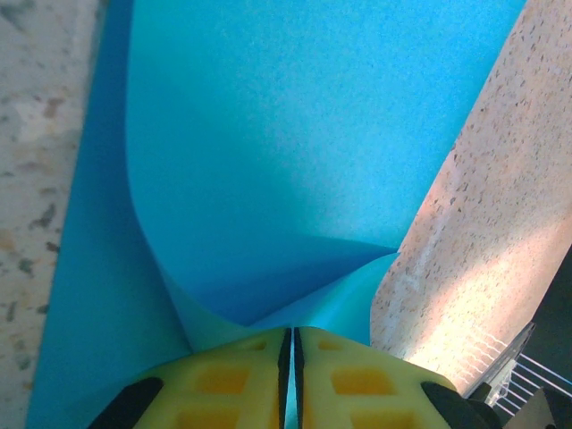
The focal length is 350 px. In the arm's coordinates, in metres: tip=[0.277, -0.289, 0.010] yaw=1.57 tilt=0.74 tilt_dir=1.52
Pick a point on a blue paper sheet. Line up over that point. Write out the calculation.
Blue paper sheet: at (292, 127)
Where the gripper would land: (285, 337)
Gap right in the image ≈ 0.003 m
Gap up in the image ≈ 0.056 m
Image right, in the arm's axes = (cos(yaw), sin(yaw)) = (cos(1.57), sin(1.57)) = (0.001, 1.000)
Image up, in the arm's axes = (-sin(yaw), cos(yaw)) = (-1.000, 0.001)
Move = gap right × image right + gap up × image up = 0.003 × (0.001, 1.000) + 0.056 × (-1.000, 0.001) = (-0.056, 0.003) m
Target = tip + move = (0.277, -0.289) + (-0.056, 0.003) = (0.221, -0.286) m
Distance to move = √((-0.056)² + 0.003²) = 0.056 m
Already lined up (within 0.02 m)? 0.056 ≥ 0.02, so no
